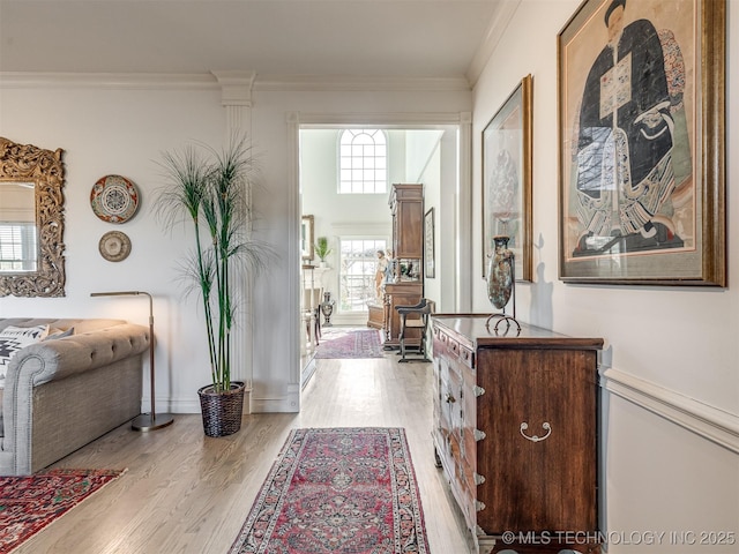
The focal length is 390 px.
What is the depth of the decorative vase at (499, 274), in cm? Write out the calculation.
Opposite edges: (503, 235), (503, 312)
Actual size ≈ 35.2 cm
Size in the image = 312 - 235 = 77 px
Depth = focal length * actual size / size in the image = 390 * 35.2 / 77 = 178.3 cm
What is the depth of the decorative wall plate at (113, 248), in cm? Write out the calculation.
Opposite edges: (98, 246), (131, 246)
Actual size ≈ 28.8 cm
Size in the image = 131 - 98 = 33 px
Depth = focal length * actual size / size in the image = 390 * 28.8 / 33 = 340.4 cm
